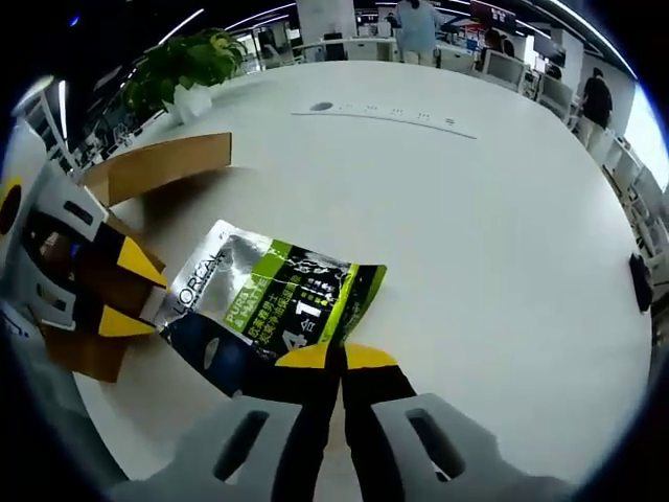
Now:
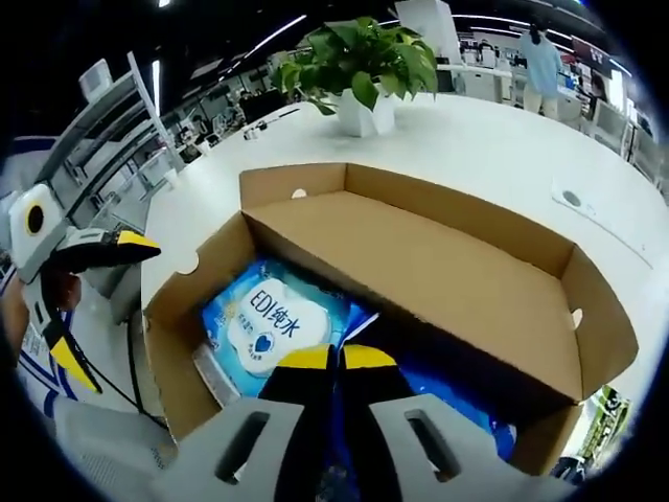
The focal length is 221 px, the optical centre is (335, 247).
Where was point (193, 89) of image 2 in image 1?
[97, 101]
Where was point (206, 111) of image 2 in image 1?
[109, 122]
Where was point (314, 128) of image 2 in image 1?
[166, 124]
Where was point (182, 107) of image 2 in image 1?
[88, 121]
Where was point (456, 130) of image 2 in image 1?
[254, 94]
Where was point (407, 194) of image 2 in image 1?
hidden
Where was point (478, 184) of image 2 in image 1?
[226, 129]
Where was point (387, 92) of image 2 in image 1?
[187, 86]
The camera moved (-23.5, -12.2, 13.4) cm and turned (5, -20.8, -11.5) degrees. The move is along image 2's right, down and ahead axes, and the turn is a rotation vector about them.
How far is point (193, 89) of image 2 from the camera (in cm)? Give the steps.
Match in image 1: (97, 101)
Lens distortion: too large to triangulate
Depth by eye: about 403.9 cm
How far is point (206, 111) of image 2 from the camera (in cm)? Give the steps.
Match in image 1: (109, 122)
Lens distortion: too large to triangulate
Depth by eye: about 464.4 cm
